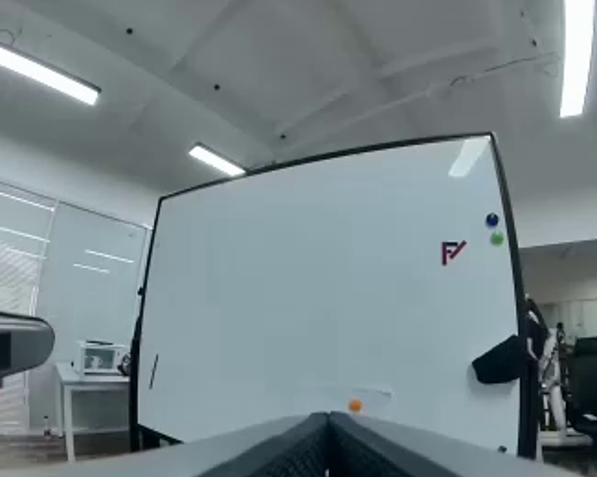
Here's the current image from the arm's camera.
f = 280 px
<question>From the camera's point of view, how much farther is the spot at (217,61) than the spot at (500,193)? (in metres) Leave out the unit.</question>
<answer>2.21</answer>
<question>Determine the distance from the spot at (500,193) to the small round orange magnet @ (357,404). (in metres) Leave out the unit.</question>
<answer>0.64</answer>
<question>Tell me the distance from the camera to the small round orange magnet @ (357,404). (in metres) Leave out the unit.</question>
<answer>0.58</answer>
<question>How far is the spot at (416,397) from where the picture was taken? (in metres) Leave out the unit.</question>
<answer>0.53</answer>
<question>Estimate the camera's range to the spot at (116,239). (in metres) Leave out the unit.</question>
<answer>3.25</answer>
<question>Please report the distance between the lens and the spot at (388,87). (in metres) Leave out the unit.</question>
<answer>3.07</answer>
